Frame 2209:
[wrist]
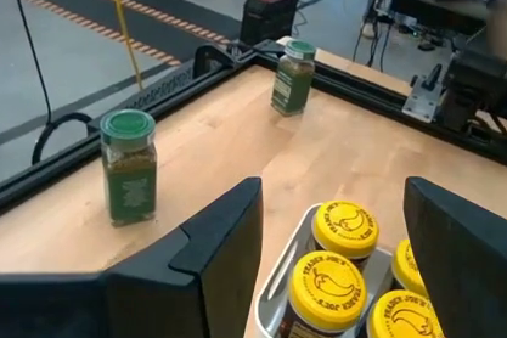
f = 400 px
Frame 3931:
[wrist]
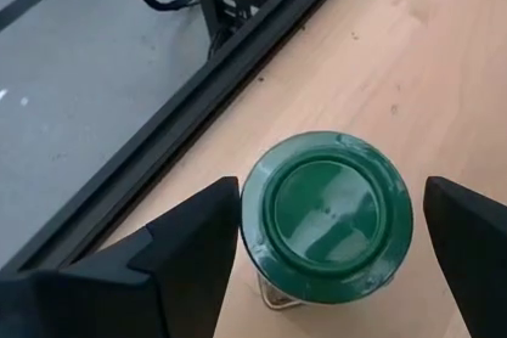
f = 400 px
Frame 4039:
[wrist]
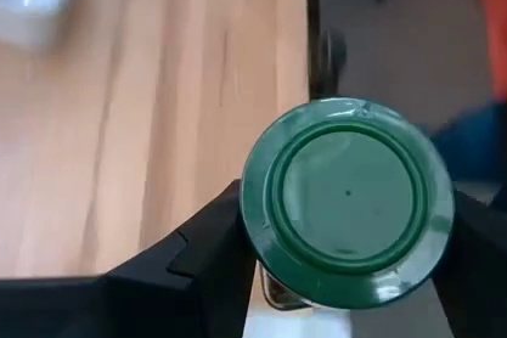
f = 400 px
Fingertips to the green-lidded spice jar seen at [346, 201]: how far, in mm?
30 millimeters
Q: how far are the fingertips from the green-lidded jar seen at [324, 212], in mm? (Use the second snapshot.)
14 millimeters
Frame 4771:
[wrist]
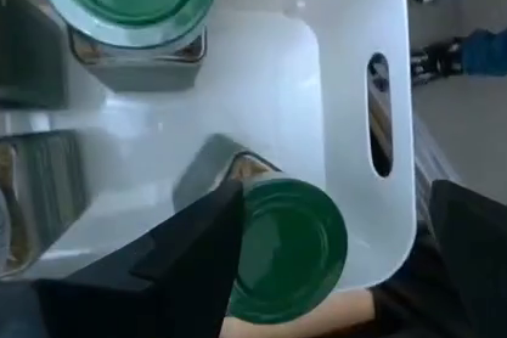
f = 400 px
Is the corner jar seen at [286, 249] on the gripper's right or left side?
left
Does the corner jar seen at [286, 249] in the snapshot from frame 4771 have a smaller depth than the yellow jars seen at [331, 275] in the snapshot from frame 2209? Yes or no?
yes
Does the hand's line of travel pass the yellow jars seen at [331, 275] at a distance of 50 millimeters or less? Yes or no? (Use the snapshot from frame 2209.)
no
